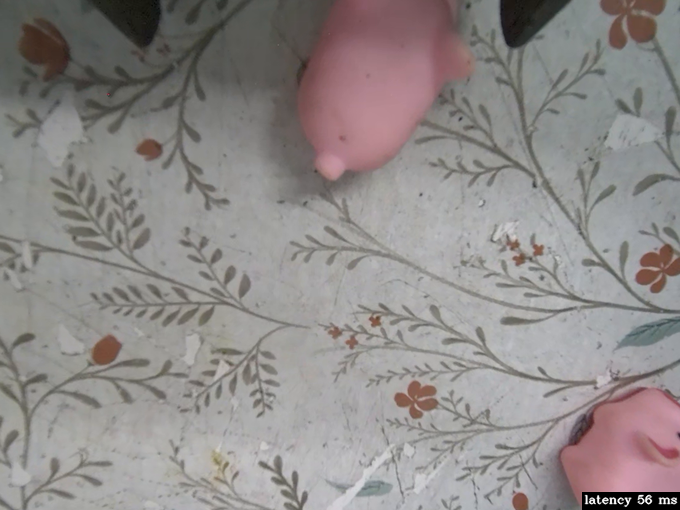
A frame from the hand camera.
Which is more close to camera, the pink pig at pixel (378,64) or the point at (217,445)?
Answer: the pink pig at pixel (378,64)
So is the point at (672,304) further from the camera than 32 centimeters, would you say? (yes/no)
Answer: no
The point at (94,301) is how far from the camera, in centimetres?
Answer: roughly 12.3 centimeters
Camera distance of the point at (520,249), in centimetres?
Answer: roughly 13.1 centimeters
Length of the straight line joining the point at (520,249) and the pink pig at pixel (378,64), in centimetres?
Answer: roughly 7.3 centimeters
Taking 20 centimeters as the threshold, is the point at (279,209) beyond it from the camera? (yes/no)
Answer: no
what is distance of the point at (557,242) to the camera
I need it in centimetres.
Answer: roughly 13.2 centimeters
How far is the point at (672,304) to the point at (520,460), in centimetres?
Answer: roughly 7.2 centimeters
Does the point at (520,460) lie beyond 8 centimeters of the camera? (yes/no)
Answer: yes
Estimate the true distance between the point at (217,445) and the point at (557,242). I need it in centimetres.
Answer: roughly 12.7 centimeters
